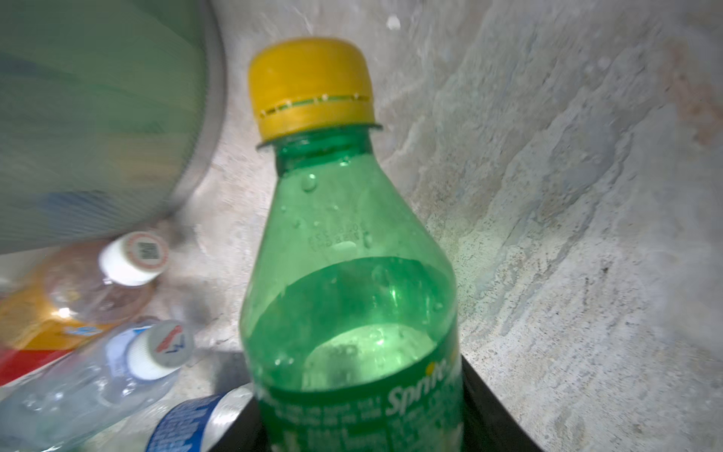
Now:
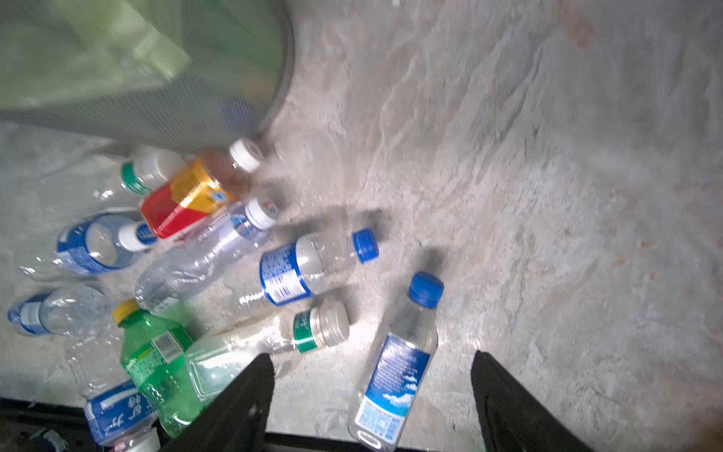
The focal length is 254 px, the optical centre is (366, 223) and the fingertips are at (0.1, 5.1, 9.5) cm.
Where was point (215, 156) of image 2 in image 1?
[72, 271]
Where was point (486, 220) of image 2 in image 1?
[512, 391]
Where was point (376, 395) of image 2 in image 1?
out of view
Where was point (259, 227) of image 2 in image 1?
[144, 378]
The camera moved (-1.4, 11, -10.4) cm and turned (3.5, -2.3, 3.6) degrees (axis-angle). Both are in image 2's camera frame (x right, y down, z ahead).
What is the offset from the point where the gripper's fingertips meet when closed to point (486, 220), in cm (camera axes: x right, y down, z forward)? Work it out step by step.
In image 1: (512, 391)
Lens distortion: small
Without the rotation = (512, 391) rotated by (-3.5, 2.3, -3.6) degrees = (544, 408)
Parallax in y = 408 - 220 = 188 px
Pixels from centre = 408 - 223 = 185 px
Depth = (focal length * move down - pixels from centre * move ahead) / parallax = (254 * 11 - 185 * (-10.4)) / 188 = (2794 - (-1924)) / 188 = 4718 / 188 = 25.1 cm
Right of the camera = (x - centre x) * depth / focal length = (486 - 366) * 25.1 / 254 = 11.9 cm
Down from the camera = (y - centre y) * depth / focal length = (220 - 223) * 25.1 / 254 = -0.3 cm
From the fingertips = (right, down, depth) - fingertips = (11.9, -0.3, 25.1) - (0.1, 5.1, 9.5) = (11.8, -5.4, 15.6) cm
Would the fingertips close on that exact spot? no
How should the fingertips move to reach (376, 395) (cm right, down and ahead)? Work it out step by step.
In image 1: out of view, so can't triangulate
Estimated depth: about 22.6 cm
Right of the camera: about 0.8 cm
Down from the camera: about 14.3 cm
From the fingertips = (right, down, depth) - fingertips = (0.8, 14.3, 22.6) - (0.1, 5.1, 9.5) = (0.7, 9.2, 13.1) cm
Would the fingertips close on that exact spot? no
